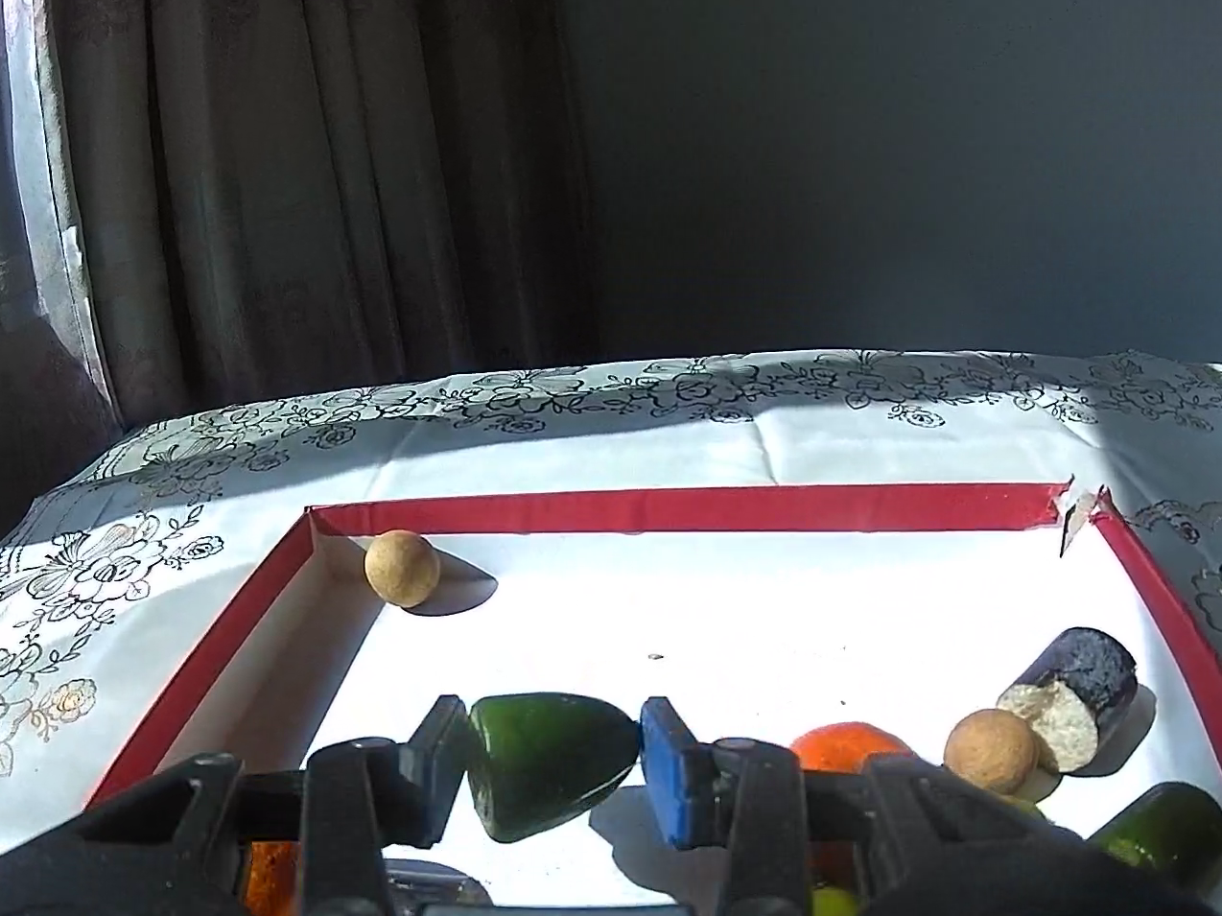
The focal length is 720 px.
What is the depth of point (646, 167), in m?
1.056
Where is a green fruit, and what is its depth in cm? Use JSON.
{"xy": [556, 754], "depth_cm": 13.2}
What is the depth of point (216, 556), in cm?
32.9
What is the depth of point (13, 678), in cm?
25.4
